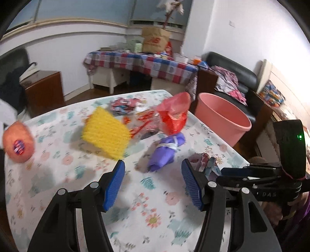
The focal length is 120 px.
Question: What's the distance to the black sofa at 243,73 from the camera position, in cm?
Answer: Approximately 107.7 cm.

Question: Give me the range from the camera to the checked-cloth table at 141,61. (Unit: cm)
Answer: Approximately 102.9 cm.

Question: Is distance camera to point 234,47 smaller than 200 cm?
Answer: Yes.

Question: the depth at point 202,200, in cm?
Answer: Approximately 6.5 cm.

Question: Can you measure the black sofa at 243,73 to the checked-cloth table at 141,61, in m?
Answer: Approximately 1.289 m.

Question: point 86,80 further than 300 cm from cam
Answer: No.

